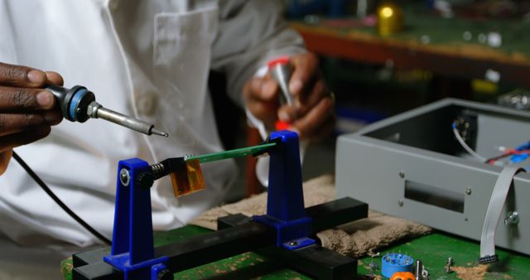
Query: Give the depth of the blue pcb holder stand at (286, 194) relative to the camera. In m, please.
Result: 0.875
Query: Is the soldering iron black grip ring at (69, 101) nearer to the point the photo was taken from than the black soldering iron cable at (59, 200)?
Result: Yes
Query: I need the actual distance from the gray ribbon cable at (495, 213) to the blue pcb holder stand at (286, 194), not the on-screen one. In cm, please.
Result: 16.4
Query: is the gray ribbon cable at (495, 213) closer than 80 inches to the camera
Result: Yes
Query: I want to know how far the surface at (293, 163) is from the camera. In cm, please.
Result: 87.4
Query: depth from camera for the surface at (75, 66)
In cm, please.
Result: 106.2
